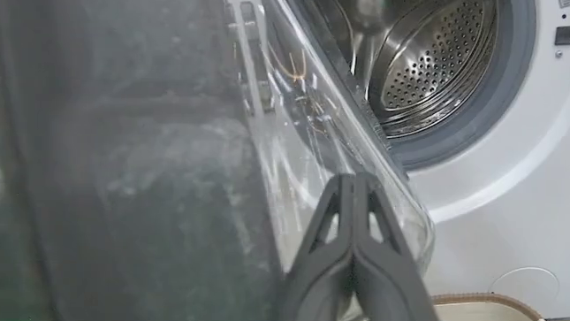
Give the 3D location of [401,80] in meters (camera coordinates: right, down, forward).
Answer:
(0.236, -0.164, 0.857)

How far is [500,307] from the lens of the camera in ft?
1.75

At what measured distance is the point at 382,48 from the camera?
84.7cm

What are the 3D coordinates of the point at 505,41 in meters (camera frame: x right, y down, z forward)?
(0.263, -0.145, 0.482)

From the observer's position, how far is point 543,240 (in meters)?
0.56

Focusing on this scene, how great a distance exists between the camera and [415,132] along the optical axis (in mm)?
571

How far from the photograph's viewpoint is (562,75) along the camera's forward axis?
0.47 metres

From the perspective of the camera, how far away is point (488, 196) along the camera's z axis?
546mm

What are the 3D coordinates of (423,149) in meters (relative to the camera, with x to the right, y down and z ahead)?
(0.180, -0.013, 0.546)

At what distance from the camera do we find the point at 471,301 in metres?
0.55

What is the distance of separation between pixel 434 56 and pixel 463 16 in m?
0.10

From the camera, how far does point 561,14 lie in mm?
446

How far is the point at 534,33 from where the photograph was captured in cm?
45.8
